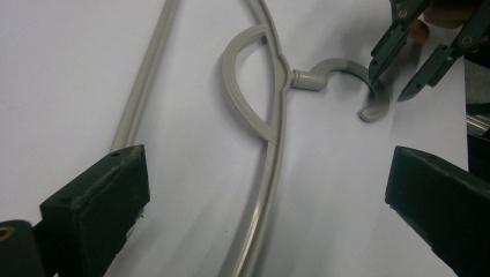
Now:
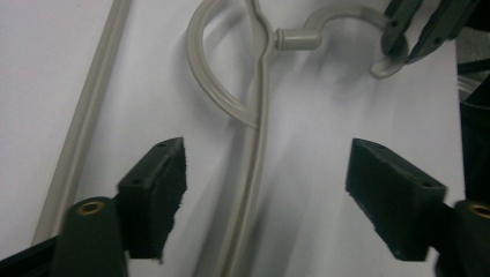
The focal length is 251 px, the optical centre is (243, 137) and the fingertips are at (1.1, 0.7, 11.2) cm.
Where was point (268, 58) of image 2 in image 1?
[287, 91]
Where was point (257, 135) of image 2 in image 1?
[277, 150]
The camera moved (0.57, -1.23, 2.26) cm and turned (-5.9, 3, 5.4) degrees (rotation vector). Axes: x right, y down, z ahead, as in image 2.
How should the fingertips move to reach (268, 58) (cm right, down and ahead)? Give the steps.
Same point in image 1: (287, 91)
Lens distortion: small
With the camera's turn undone = (287, 91) rotated by (5.9, -3, -5.4) degrees = (269, 61)
Parallax in y = 61 - 58 = 3 px, too small to triangulate
Estimated depth ~ 16.6 cm
Right of the camera = (x - centre x) * depth / focal length = (268 - 243) * 16.6 / 251 = 1.7 cm
Down from the camera = (y - centre y) * depth / focal length = (58 - 137) * 16.6 / 251 = -5.2 cm
From the fingertips = (right, down, depth) - fingertips = (1.7, -5.2, 16.6) - (1.1, 0.7, 11.2) = (0.6, -5.9, 5.4) cm
Between the fingers? no
